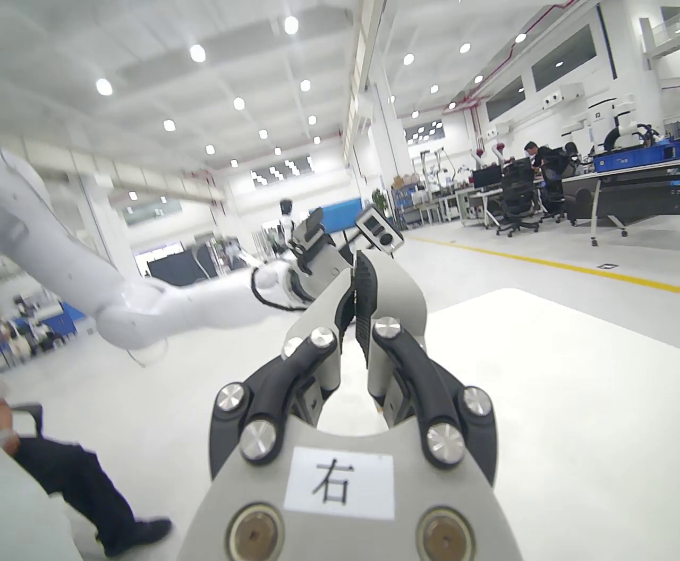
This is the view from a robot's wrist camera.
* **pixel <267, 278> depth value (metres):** 0.33
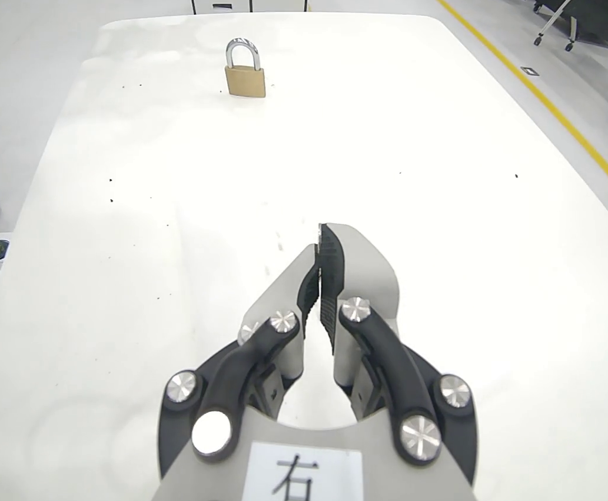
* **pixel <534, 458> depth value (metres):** 0.16
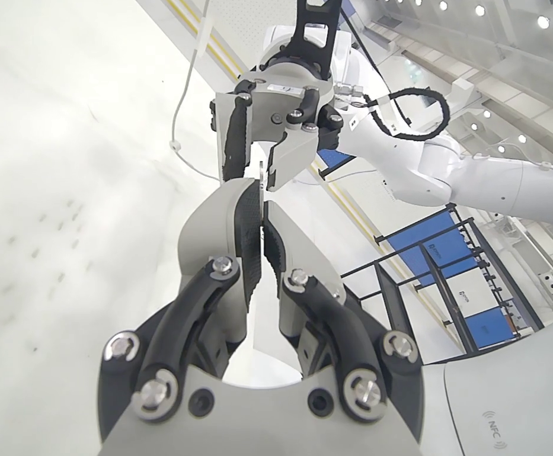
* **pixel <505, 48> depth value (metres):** 4.50
